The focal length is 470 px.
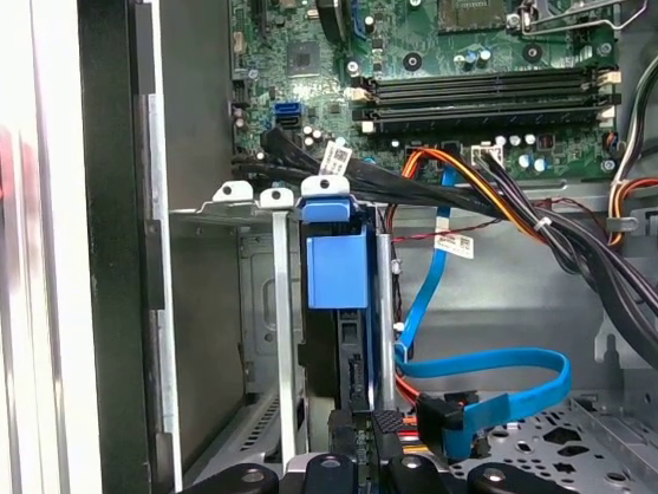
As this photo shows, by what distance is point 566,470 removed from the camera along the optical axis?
22.7 cm

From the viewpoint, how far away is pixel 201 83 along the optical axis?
25.9cm

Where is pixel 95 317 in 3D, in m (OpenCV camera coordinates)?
(-0.081, 0.024, 0.163)

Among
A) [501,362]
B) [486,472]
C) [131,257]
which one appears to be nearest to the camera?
[486,472]

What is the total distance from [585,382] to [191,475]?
259 mm

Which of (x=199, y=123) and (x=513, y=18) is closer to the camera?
(x=199, y=123)

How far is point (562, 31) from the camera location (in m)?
0.292

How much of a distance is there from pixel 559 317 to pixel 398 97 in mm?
181

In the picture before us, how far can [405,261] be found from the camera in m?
0.324

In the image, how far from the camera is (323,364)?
176 millimetres

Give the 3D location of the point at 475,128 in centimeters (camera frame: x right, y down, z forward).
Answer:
(9.1, -7.4, 29.0)

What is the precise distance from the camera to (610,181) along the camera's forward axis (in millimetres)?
297

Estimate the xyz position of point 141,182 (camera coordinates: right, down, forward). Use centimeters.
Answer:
(-6.5, -2.2, 16.3)

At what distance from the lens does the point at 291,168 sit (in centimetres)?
26.1

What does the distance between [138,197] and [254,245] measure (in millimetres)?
170

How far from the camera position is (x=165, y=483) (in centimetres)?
16.8

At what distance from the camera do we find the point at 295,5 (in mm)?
310

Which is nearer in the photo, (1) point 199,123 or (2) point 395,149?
(1) point 199,123

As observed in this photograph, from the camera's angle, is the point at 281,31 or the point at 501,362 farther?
the point at 281,31

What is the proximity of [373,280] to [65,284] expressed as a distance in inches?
11.03

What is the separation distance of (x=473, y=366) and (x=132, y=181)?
6.16 inches

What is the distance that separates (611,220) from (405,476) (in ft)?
0.760

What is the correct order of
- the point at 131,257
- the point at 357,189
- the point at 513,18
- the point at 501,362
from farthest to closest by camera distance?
1. the point at 513,18
2. the point at 357,189
3. the point at 501,362
4. the point at 131,257
